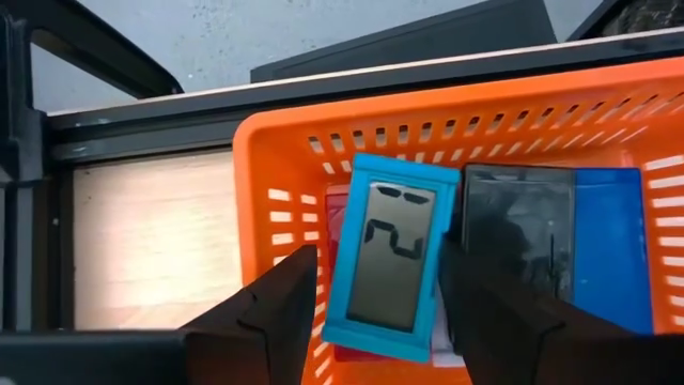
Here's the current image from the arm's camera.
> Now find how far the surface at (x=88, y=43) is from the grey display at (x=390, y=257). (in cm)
21.1 cm
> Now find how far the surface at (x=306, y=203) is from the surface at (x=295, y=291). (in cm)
5.3 cm
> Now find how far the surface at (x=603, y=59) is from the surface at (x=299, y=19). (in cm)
112.6 cm
